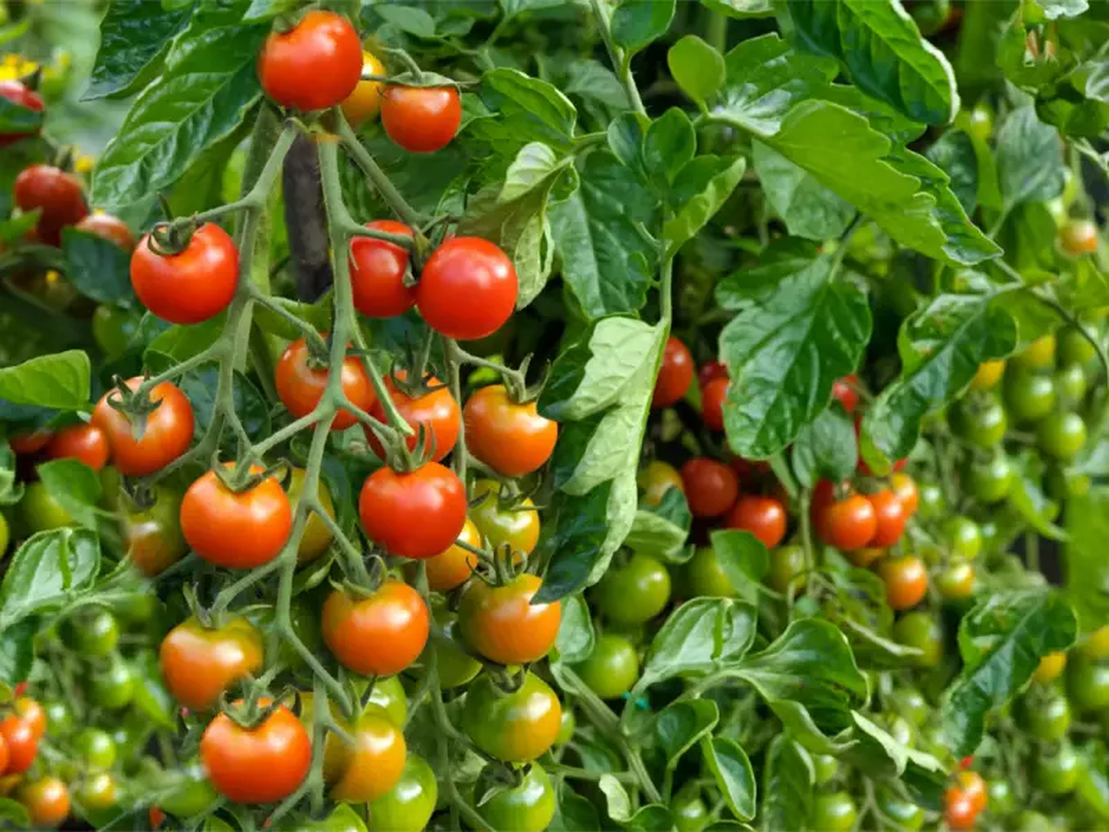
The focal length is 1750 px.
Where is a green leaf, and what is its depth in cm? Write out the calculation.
Location: (786, 344)
Endpoints: (756, 458), (811, 247)
Size in the image = sqrt((811 - 756)^2 + (458 - 247)^2) = 218 px
Real size: about 7.5 cm
Distance = focal length * real size / size in the image = 1750 * 7.5 / 218 = 60.2 cm
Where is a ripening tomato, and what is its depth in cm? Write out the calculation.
Location: (236, 520)
Endpoints: (182, 516), (291, 527)
Size in the image = sqrt((291 - 182)^2 + (527 - 516)^2) = 110 px
Real size: about 2.8 cm
Distance = focal length * real size / size in the image = 1750 * 2.8 / 110 = 44.5 cm
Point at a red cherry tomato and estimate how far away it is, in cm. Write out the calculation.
Location: (187, 276)
Endpoints: (135, 293), (237, 261)
Size in the image = sqrt((237 - 135)^2 + (293 - 261)^2) = 107 px
Real size: about 2.8 cm
Distance = focal length * real size / size in the image = 1750 * 2.8 / 107 = 45.8 cm
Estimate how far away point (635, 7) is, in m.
0.50
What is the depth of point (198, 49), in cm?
48.6
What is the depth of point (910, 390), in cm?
65.3
